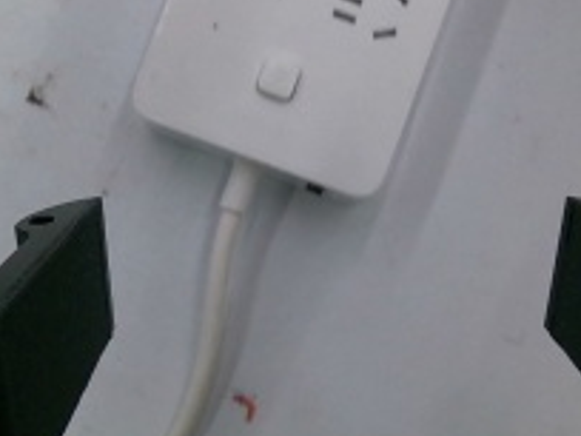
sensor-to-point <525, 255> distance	23.0 centimetres
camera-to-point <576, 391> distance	23.0 centimetres
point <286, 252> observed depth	22.7 centimetres
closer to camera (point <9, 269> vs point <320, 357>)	Point <9, 269>
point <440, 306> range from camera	22.9 centimetres
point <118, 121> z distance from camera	22.6 centimetres
